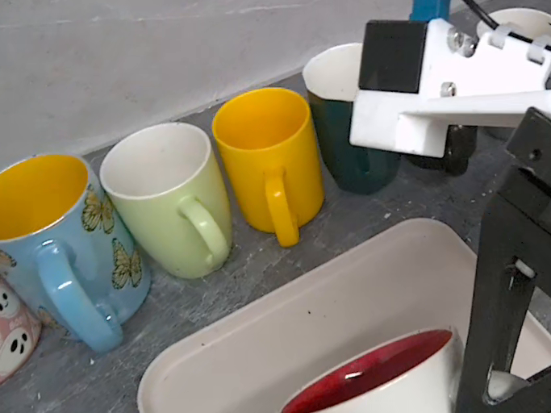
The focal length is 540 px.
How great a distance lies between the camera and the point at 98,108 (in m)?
0.664

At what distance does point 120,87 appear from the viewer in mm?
661

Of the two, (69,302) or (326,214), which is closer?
(69,302)

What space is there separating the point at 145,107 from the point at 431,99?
539 millimetres

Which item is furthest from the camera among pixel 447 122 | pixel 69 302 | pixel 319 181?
pixel 319 181

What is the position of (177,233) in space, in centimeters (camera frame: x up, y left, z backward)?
(-1.9, 6.8, -43.9)

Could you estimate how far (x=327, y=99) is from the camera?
0.480 m

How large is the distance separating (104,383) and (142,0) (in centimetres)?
37.0

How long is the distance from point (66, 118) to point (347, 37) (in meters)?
0.346

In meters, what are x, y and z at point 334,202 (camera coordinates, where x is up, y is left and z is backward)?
(0.005, -0.061, -0.518)

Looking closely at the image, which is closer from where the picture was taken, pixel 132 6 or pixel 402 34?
pixel 402 34

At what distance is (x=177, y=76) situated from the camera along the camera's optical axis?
0.674 meters

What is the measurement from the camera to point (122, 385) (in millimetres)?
438

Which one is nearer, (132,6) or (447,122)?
(447,122)

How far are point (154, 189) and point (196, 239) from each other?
0.064 meters

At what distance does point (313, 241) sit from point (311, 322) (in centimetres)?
8.3

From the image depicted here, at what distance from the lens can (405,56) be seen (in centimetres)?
19.2

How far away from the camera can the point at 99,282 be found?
17.18 inches

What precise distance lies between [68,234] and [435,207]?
0.965 feet

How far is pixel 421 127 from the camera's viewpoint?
0.193m

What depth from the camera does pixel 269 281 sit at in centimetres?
47.2

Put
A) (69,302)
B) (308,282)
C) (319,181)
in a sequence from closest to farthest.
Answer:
(69,302) < (308,282) < (319,181)

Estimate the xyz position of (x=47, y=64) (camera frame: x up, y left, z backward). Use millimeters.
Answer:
(135, 222, -622)
